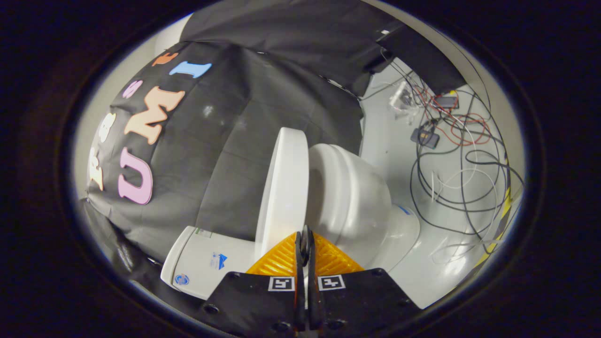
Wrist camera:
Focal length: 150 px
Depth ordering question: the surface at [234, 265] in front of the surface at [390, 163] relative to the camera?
yes
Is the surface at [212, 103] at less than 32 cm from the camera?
no
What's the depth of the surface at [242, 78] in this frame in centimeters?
59.9
